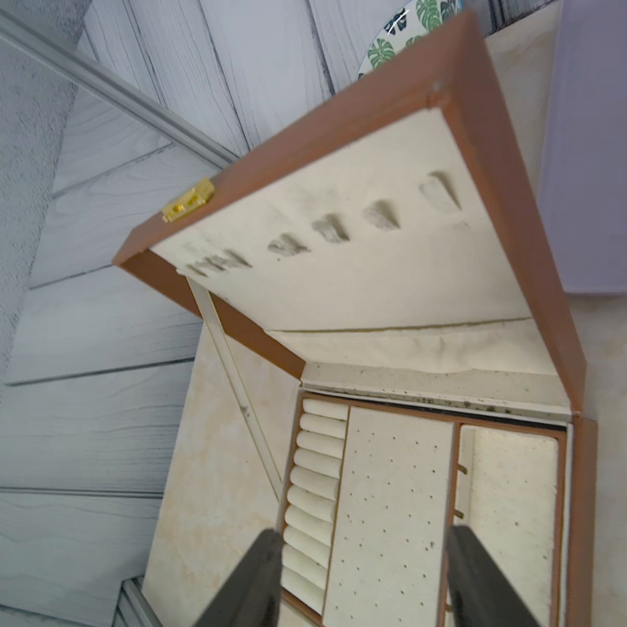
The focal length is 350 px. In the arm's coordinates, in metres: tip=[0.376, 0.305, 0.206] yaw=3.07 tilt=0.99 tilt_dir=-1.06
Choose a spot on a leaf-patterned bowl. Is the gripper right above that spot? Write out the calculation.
Leaf-patterned bowl: pixel (410, 22)
Going straight down, the gripper lands at: (523, 494)
Error right in the image ≈ -0.054 m
Error up in the image ≈ 0.400 m
Image right, in the arm's axes = (cos(yaw), sin(yaw)) = (cos(3.07), sin(3.07)) = (-0.997, 0.072)
Image up, in the arm's axes = (-sin(yaw), cos(yaw)) = (-0.072, -0.997)
Move = error right × image right + error up × image up = -0.054 × (-0.997, 0.072) + 0.400 × (-0.072, -0.997) = (0.025, -0.403) m
Target = tip + move = (0.376, 0.305) + (0.025, -0.403) = (0.401, -0.098) m
Length of the move = √(0.025² + (-0.403)²) = 0.404 m
Lined up (within 0.02 m)? 0.404 ≥ 0.02, so no
